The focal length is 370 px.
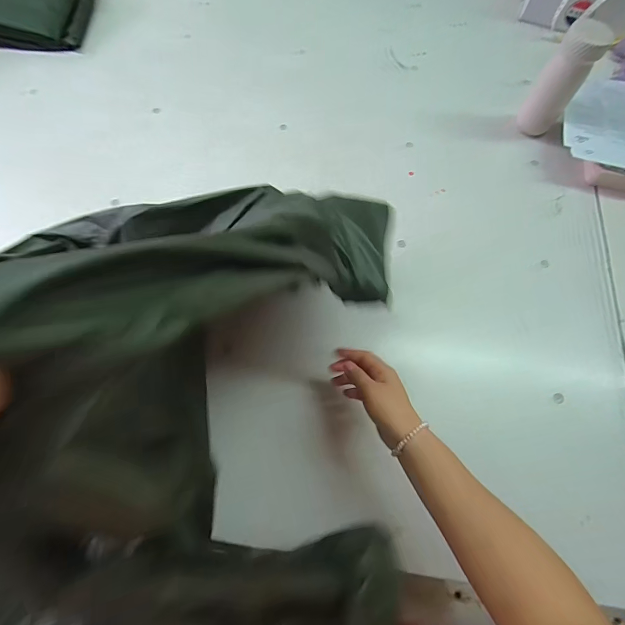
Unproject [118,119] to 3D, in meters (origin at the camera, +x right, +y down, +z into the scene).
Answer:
(-0.358, -0.359, 0.693)

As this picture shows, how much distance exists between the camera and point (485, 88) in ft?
2.375

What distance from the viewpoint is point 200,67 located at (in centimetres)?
76.4

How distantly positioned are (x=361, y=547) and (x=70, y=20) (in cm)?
105.6

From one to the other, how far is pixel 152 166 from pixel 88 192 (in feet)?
0.373

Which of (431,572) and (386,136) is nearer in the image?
(431,572)

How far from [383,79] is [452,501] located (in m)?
0.761

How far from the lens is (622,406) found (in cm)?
53.0

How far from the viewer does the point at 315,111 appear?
28.34 inches

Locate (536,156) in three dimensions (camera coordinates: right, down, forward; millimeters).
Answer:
(429, -299, 691)

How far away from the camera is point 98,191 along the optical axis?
25.48 inches

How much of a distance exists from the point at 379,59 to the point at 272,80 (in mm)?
232

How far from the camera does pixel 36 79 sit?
2.378 feet

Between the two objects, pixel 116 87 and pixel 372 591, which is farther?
pixel 116 87

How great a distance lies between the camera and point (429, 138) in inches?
27.76

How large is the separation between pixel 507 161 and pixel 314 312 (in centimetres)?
50.7

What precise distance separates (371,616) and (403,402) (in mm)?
188

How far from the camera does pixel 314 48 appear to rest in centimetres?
79.8

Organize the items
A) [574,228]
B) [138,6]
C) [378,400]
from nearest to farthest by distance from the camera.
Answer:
[378,400] < [574,228] < [138,6]

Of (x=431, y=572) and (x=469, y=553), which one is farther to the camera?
(x=431, y=572)

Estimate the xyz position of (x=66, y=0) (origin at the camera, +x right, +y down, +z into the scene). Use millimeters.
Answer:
(-503, -642, 768)

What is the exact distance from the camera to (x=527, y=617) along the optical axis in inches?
11.71

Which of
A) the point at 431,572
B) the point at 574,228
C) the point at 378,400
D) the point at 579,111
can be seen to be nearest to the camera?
the point at 378,400
